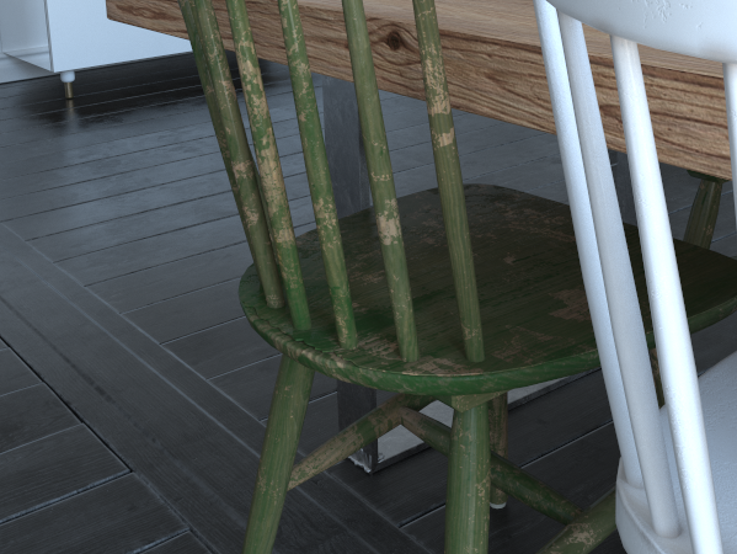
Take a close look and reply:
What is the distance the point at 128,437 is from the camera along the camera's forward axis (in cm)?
170

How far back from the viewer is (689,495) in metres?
0.62

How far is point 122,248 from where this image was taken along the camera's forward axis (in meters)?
2.45

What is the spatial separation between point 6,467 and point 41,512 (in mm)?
140

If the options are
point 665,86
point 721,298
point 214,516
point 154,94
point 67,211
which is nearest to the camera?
point 665,86

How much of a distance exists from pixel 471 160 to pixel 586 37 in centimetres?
222

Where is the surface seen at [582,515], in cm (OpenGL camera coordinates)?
(20, -22, -107)

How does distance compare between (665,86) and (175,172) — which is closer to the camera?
(665,86)

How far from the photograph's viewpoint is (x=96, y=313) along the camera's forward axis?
212 cm

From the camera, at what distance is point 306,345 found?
954mm

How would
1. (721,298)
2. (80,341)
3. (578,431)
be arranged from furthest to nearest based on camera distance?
(80,341) → (578,431) → (721,298)

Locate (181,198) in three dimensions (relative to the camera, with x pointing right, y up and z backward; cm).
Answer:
(-47, 20, -276)

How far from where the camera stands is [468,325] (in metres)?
0.89

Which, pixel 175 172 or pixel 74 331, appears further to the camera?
pixel 175 172

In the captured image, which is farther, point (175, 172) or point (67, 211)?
point (175, 172)

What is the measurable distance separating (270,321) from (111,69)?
3.60 m

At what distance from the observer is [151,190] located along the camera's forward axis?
2.84m

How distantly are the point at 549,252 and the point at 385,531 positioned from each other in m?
0.51

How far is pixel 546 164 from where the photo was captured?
9.53 feet

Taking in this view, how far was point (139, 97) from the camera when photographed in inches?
152

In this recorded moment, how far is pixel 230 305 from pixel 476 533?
1.24 meters

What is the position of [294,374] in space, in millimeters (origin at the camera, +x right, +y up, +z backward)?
(-75, -97, -1147)

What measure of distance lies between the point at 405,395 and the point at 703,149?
0.70 meters
